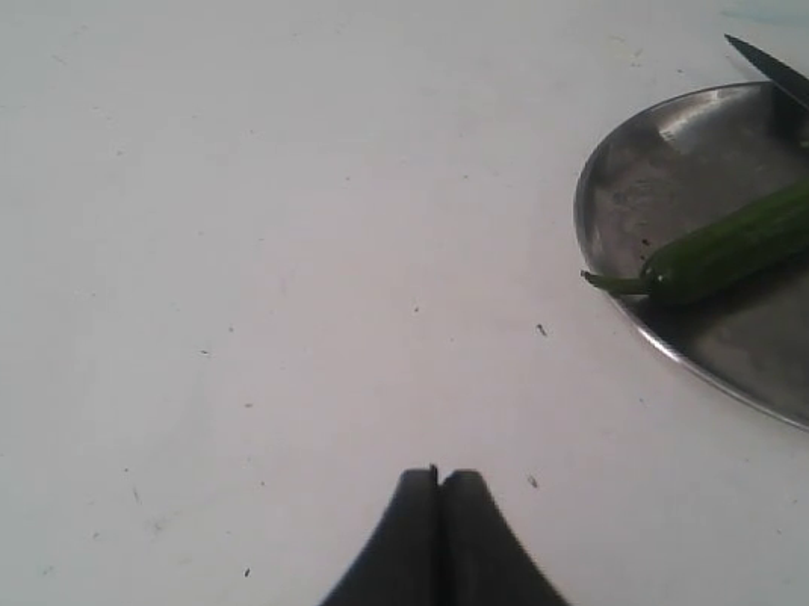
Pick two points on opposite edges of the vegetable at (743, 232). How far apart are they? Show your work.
Real size ≈ 2.8 cm
Opposite edges: (735, 212), (759, 269)
Size in pixels = √((759 − 735)² + (269 − 212)²) = 62 px
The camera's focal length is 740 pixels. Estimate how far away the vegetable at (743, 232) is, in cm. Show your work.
Distance = focal length × real size ÷ size in pixels = 740 × 2.8 ÷ 62 = 33.4 cm
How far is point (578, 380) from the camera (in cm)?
30.7
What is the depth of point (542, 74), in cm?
52.0
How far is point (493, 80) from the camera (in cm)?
51.6
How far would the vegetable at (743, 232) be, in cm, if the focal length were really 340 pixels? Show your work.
Distance = focal length × real size ÷ size in pixels = 340 × 2.8 ÷ 62 = 15.4 cm
